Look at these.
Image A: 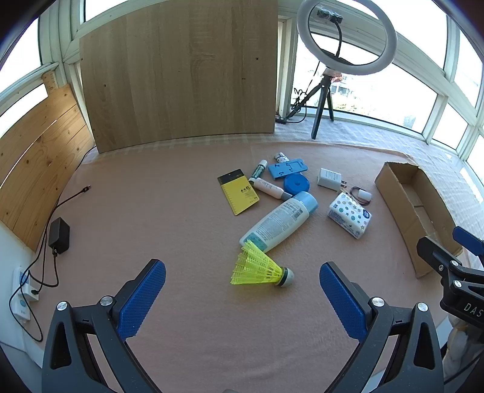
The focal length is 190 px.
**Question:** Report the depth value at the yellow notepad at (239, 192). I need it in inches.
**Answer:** 13.3 inches

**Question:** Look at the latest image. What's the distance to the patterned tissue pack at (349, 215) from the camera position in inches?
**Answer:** 10.9 inches

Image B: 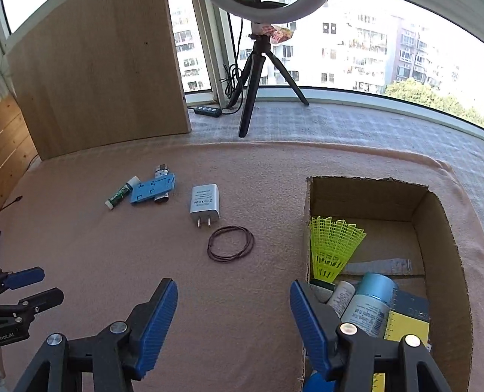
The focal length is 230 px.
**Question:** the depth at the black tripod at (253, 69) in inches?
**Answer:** 14.8 inches

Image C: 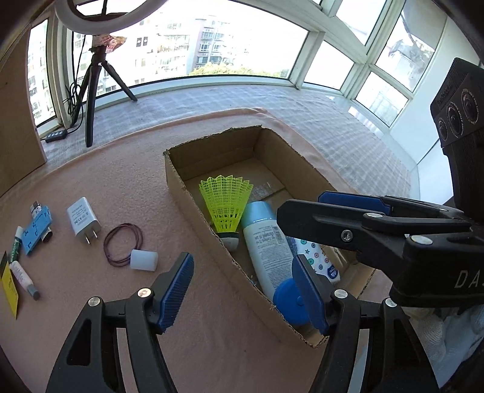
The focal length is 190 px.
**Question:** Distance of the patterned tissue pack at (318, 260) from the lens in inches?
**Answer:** 7.7 inches

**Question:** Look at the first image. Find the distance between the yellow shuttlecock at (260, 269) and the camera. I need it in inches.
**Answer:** 8.3 inches

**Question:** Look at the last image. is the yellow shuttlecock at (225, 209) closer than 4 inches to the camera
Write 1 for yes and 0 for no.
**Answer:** 0

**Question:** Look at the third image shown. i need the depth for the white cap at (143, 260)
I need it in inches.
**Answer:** 6.8 inches

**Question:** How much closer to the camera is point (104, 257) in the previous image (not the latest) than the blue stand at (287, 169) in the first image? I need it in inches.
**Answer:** 3.6 inches

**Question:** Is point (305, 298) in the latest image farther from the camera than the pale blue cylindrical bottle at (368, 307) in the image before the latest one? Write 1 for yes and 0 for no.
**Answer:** 0

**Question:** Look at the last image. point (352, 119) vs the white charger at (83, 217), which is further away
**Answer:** point (352, 119)

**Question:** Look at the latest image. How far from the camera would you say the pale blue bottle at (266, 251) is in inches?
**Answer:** 7.6 inches

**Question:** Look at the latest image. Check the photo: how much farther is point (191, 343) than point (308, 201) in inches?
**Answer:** 2.3 inches

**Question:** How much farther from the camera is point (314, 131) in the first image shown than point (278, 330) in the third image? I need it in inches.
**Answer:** 12.4 inches

